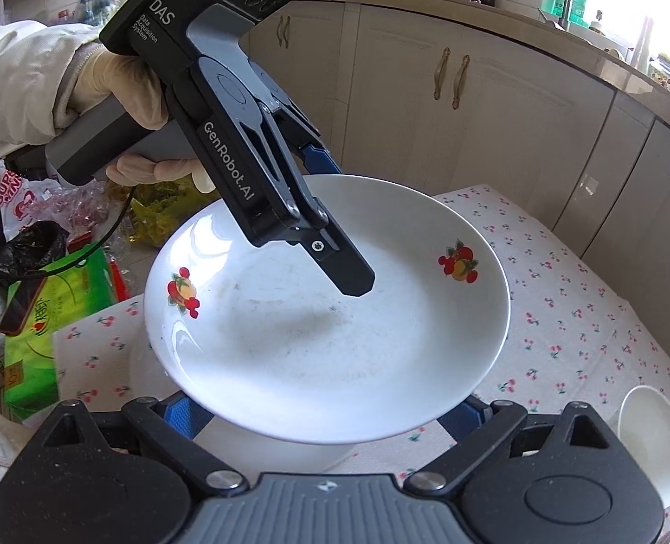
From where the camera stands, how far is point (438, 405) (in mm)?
105

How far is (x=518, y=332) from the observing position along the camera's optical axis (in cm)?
29.1

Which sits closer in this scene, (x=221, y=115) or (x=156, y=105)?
(x=221, y=115)

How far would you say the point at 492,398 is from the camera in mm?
241

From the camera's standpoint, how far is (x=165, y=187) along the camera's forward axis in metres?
1.10

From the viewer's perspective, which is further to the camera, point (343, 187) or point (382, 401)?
point (343, 187)

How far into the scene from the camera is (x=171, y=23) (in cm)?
10.8

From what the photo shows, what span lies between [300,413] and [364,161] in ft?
3.49

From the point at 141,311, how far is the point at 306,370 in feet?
0.67

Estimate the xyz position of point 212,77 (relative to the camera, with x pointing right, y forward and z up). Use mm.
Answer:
(-48, 117, 80)

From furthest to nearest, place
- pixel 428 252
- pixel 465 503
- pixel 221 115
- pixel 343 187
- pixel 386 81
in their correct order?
pixel 386 81
pixel 343 187
pixel 428 252
pixel 221 115
pixel 465 503

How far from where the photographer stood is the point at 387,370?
5.57 inches

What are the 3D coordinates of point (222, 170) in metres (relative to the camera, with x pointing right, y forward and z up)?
(-0.040, 0.115, 0.036)

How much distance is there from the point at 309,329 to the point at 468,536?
0.406 ft

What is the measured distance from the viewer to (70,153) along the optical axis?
16.2cm

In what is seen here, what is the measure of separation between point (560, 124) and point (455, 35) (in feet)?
1.04

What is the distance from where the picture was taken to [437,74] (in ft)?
2.37

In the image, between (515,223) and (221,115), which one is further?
(515,223)

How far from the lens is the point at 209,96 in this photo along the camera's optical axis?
0.11 meters

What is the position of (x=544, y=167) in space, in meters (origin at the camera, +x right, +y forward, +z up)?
(0.429, 0.594, 0.223)

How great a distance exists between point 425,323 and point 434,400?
55 mm

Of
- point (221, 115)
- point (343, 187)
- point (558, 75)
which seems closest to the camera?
point (221, 115)

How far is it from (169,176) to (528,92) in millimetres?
687
